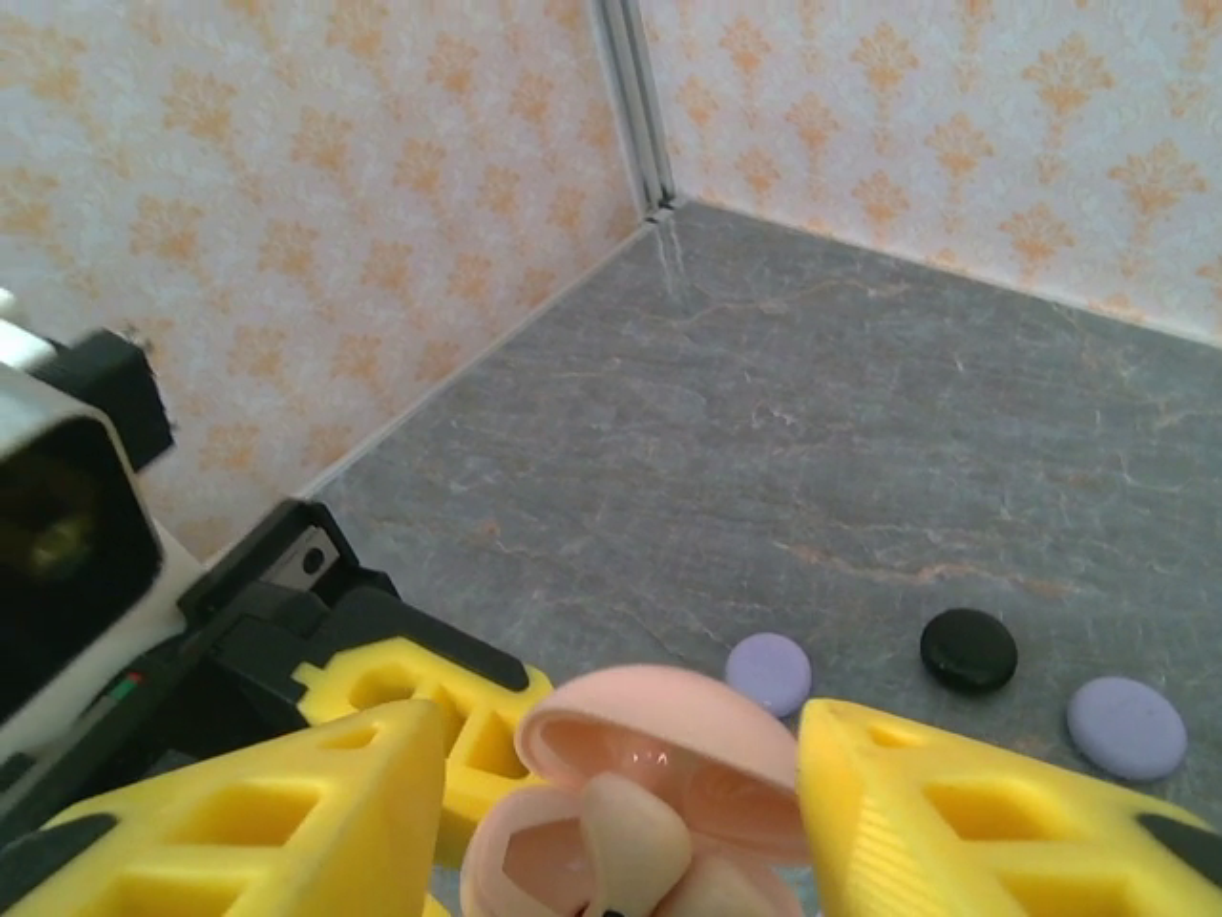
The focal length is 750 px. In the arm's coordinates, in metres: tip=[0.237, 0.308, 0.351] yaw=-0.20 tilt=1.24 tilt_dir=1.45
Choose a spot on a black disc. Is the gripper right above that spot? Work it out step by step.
Black disc: at (969, 650)
Spot straight below the gripper: (643, 771)
Gap right in the image ≈ 0.120 m
Gap up in the image ≈ 0.167 m
Image right, in the arm's axes = (cos(yaw), sin(yaw)) = (cos(-0.20), sin(-0.20)) = (0.980, -0.199)
Image up, in the arm's axes = (-sin(yaw), cos(yaw)) = (0.199, 0.980)
Move = gap right × image right + gap up × image up = 0.120 × (0.980, -0.199) + 0.167 × (0.199, 0.980) = (0.151, 0.140) m
New position = tip + move = (0.237, 0.308) + (0.151, 0.140) = (0.388, 0.448) m
Distance to move = √(0.151² + 0.140²) = 0.206 m
Lined up (within 0.02 m)? 0.206 ≥ 0.02, so no
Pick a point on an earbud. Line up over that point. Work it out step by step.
Earbud: at (631, 841)
Spot straight below the gripper: (643, 771)
Gap right in the image ≈ -0.003 m
Gap up in the image ≈ -0.007 m
Image right, in the arm's axes = (cos(yaw), sin(yaw)) = (cos(-0.20), sin(-0.20)) = (0.980, -0.199)
Image up, in the arm's axes = (-sin(yaw), cos(yaw)) = (0.199, 0.980)
Move = gap right × image right + gap up × image up = -0.003 × (0.980, -0.199) + (-0.007) × (0.199, 0.980) = (-0.004, -0.006) m
New position = tip + move = (0.237, 0.308) + (-0.004, -0.006) = (0.233, 0.302) m
Distance to move = √((-0.004)² + (-0.006)²) = 0.007 m
Lined up already (within 0.02 m)? 0.007 < 0.02, so yes
